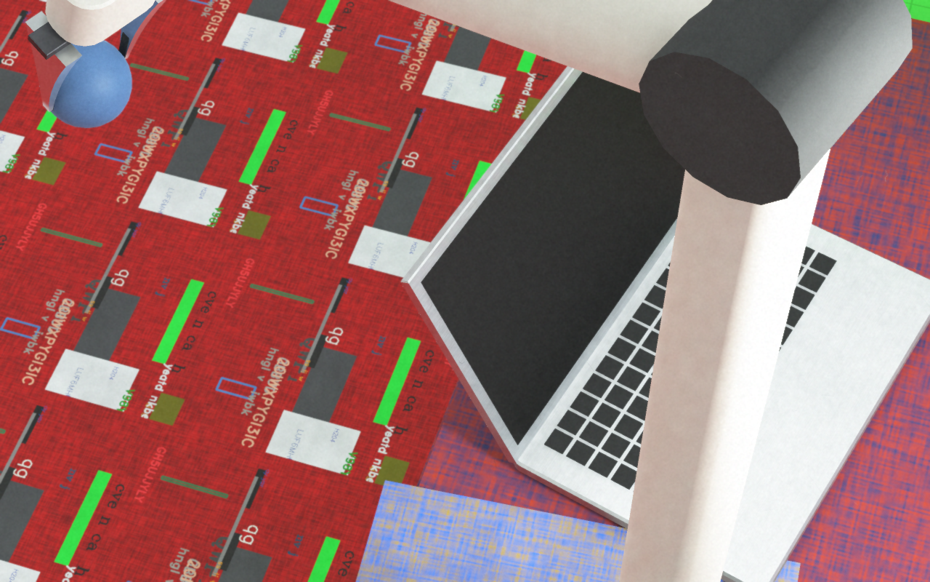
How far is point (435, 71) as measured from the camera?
2.814 meters

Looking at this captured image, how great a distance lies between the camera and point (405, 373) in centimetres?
254.6

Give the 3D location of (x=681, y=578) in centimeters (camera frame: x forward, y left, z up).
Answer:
(118.1, -12.2, -16.2)

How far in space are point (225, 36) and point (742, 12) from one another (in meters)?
2.100

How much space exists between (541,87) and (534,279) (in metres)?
1.286

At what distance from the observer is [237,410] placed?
252.0 cm

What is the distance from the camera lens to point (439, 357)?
255.8cm

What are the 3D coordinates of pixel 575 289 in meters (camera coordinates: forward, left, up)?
(1.576, -0.083, 0.001)

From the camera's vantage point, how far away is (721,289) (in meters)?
0.935

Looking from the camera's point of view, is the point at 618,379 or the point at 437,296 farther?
the point at 618,379

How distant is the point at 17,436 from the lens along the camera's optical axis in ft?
8.217

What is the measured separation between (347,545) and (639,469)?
1321mm

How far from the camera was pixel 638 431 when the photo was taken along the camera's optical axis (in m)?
1.563

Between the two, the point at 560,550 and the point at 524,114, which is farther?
the point at 524,114

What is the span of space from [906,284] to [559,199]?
295mm

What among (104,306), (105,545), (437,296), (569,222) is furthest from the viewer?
(104,306)

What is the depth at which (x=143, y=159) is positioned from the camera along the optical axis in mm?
2737
